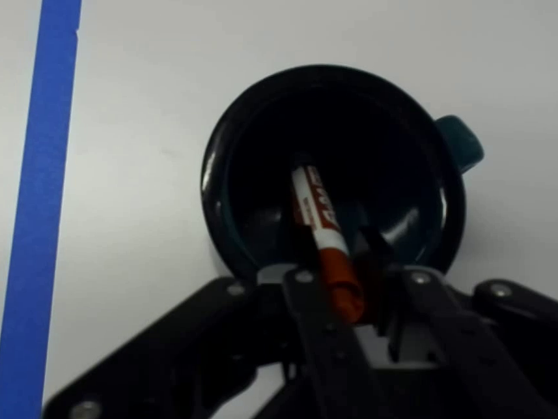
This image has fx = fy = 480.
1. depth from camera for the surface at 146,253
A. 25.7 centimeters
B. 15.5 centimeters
A
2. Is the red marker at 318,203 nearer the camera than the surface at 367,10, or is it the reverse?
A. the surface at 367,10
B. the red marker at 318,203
B
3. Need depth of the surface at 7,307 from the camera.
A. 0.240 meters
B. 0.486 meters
A
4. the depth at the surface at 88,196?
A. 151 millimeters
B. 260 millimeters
B
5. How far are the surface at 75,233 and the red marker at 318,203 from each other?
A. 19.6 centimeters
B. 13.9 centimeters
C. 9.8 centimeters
B
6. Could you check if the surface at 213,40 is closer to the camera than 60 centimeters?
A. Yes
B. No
A
